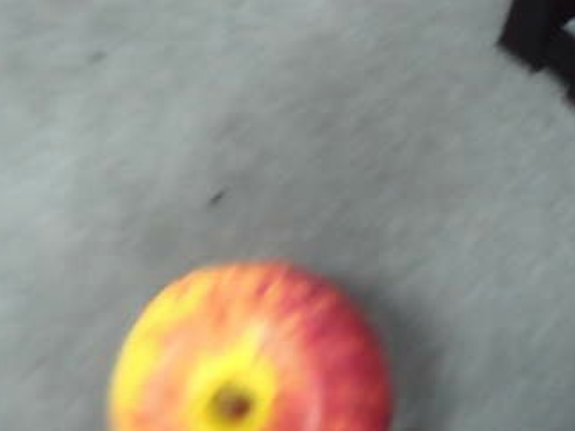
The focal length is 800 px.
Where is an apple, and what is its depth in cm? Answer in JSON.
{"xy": [252, 397], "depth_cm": 18.8}
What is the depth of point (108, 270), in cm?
26.7
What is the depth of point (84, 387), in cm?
25.8
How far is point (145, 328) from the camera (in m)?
0.21
